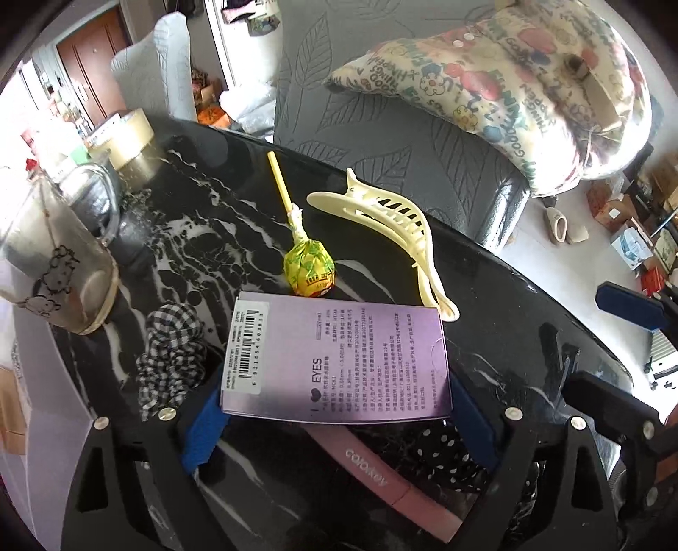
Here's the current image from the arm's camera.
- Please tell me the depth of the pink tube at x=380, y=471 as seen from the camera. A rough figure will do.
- 9 centimeters
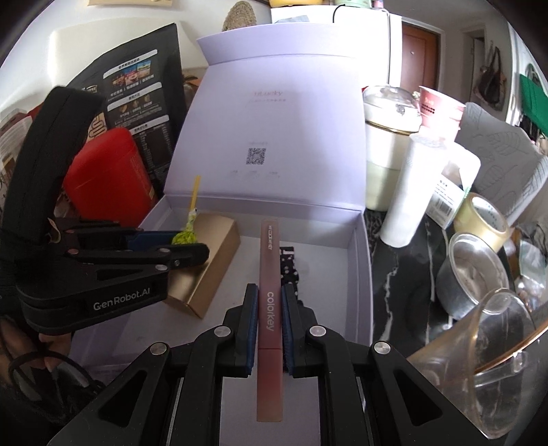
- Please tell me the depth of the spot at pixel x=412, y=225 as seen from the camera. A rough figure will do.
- 20 centimeters
